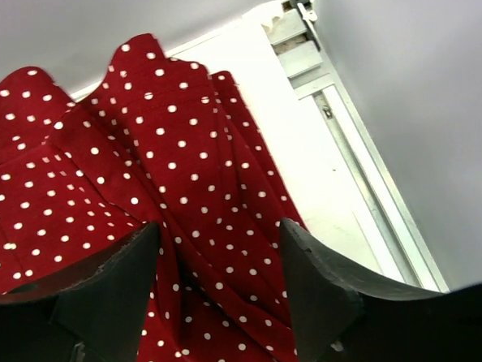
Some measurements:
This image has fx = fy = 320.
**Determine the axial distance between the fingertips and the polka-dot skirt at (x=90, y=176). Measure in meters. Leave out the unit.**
0.026

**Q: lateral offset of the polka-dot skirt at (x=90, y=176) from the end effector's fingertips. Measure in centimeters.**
6.4 to the left

